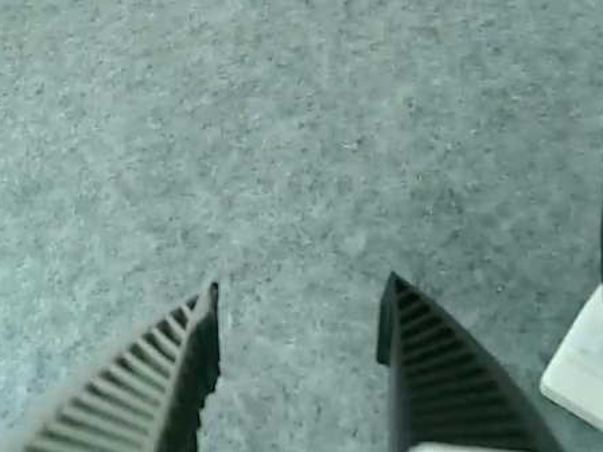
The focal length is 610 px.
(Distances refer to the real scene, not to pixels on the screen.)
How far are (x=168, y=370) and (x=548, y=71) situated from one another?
0.204 metres

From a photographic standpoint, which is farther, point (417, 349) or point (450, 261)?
point (450, 261)

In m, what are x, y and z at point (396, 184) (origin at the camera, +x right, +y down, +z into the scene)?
(0.037, -0.016, 0.241)

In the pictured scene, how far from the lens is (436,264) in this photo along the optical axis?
0.233m

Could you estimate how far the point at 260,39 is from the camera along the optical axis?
0.835ft

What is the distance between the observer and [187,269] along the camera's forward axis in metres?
0.240

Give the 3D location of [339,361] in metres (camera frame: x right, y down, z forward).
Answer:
(0.014, 0.049, 0.228)

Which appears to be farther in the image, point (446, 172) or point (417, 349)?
point (446, 172)

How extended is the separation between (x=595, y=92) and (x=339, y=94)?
9.7cm

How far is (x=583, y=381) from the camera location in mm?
206

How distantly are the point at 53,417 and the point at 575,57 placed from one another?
230 mm

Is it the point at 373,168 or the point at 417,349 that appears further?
the point at 373,168

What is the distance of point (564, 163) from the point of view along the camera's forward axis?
0.236 m

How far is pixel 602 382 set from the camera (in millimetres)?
205

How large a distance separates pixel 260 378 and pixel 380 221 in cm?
7.4

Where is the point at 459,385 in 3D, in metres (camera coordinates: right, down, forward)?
(0.024, 0.024, 0.097)

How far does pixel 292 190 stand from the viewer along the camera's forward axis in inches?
9.59

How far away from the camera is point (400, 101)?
0.247m

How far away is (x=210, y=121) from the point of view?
25.2cm

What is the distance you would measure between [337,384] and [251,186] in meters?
0.082

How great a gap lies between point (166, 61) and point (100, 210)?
0.229 feet
